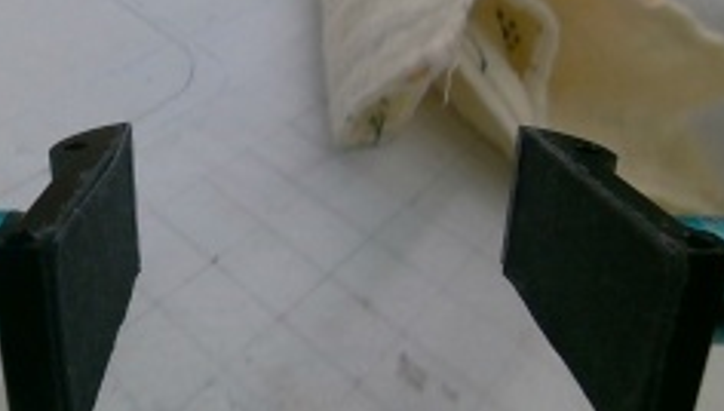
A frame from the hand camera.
Question: Pixel (16,246) and pixel (354,210): which one is nearer to the camera?
Answer: Pixel (16,246).

Question: Pixel (292,176) and pixel (434,387): which one is nearer to the camera?
Answer: Pixel (434,387).

Question: Pixel (581,41) and pixel (16,121): which one is nearer to the camera?
Answer: Pixel (16,121).

Question: So how far is pixel (16,246) from pixel (581,41)? (Unit: cm)
Answer: Approx. 21.5 centimeters.

Question: distance from camera to pixel (29,200)? (Unit: cm)
Answer: Approx. 17.3 centimeters.

Question: How far is pixel (29,200) to pixel (292,176)? (Unit: cm)
Answer: Approx. 7.7 centimeters.

